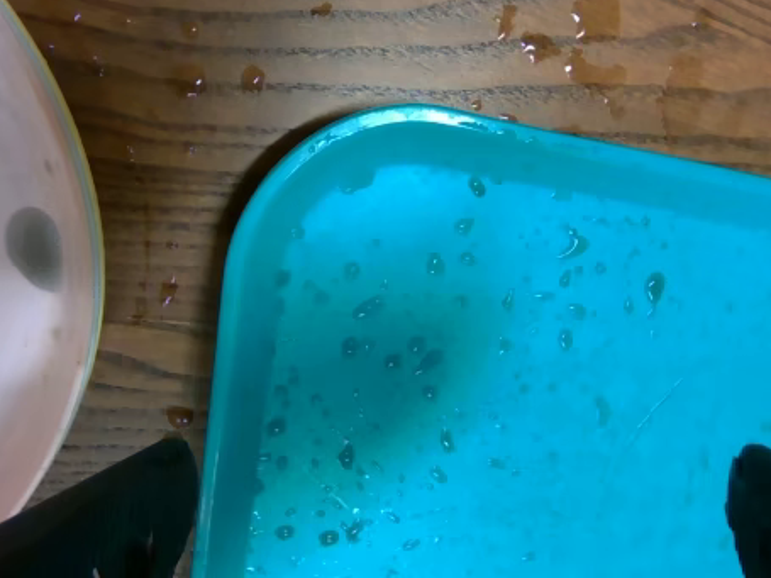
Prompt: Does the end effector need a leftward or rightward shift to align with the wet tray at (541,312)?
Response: Right

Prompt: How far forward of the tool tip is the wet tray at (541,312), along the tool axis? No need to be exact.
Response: 8 cm

